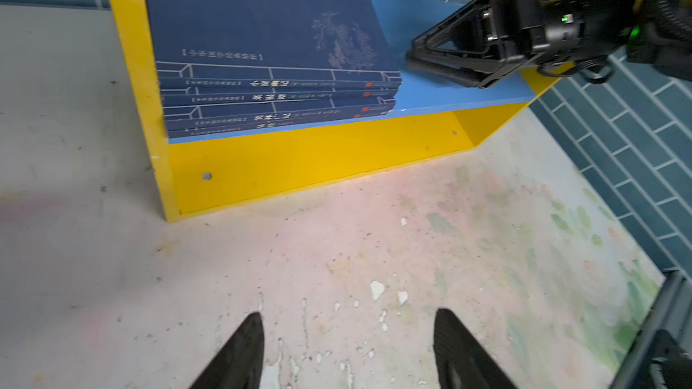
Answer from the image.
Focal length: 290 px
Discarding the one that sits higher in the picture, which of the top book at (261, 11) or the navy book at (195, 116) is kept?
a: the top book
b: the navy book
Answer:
b
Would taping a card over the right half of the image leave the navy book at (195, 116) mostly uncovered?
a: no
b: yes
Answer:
b
